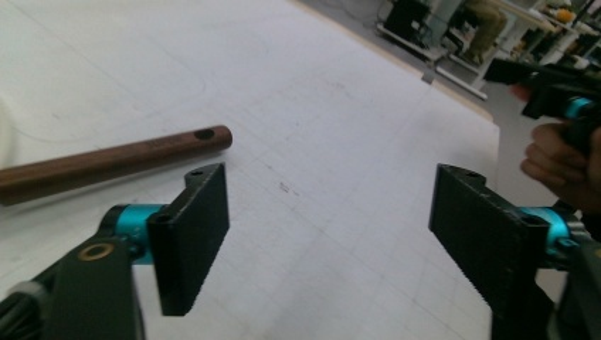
So how far away from us is pixel (x=289, y=162) in this picture? Round it. 24 cm.
Between pixel (x=196, y=68) and pixel (x=471, y=33), what's the distance? Round it. 458 cm.
Depth estimate for pixel (x=254, y=43), please. Round it. 39 cm.
Is pixel (x=390, y=284) out past 24 cm from the camera? Yes or no? No.
Find the depth of pixel (x=196, y=68). Round it. 29 cm.
Is the separation between pixel (x=281, y=152) and the camera under 20 cm? Yes or no? No.
